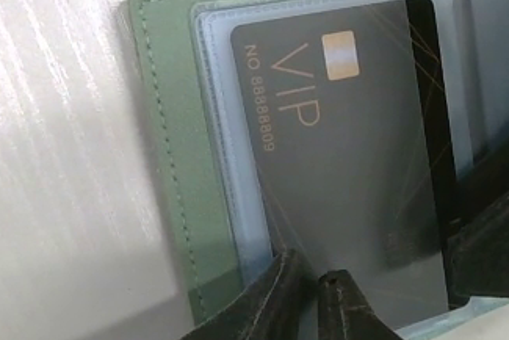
[request] With respect to the gripper, is the black card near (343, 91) located on the left or on the right? Answer in a sentence.
[reply] Aligning the TCP with the black card requires a shift to the right.
[request] I'd like the distance from the camera to the black card. In inches, please. Answer in a sentence.
[reply] The distance between the lens and the black card is 5.9in.
